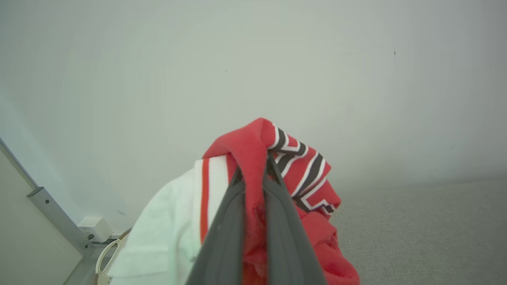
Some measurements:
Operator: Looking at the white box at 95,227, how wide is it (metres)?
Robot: The white box at 95,227: about 0.102 m.
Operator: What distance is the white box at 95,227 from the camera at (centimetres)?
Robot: Depth: 60.8 cm.
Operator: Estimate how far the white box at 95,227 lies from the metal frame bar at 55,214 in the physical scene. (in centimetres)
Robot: About 11.7 cm apart.
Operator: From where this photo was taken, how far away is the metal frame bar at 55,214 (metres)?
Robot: I'd estimate 0.556 m.
